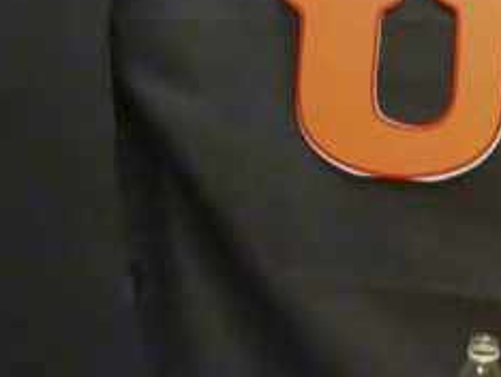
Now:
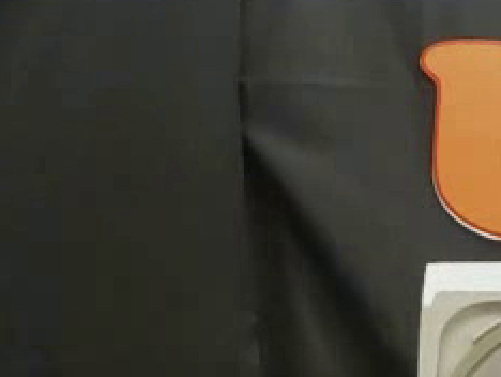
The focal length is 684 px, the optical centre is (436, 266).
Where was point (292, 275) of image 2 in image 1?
[168, 214]
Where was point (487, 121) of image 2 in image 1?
[350, 51]
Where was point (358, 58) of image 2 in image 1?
out of view
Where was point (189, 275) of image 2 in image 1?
[59, 215]
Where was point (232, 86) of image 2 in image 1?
[106, 28]
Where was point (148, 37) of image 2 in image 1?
out of view
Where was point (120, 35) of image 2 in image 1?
out of view
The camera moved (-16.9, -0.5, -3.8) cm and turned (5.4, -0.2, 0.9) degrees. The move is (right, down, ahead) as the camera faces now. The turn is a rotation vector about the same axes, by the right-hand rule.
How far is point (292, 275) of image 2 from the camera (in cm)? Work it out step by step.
In image 1: (168, 214)
Lens distortion: too large to triangulate
Depth ≈ 94.0 cm
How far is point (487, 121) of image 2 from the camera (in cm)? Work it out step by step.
In image 1: (350, 51)
Lens distortion: too large to triangulate
Depth ≈ 86.0 cm
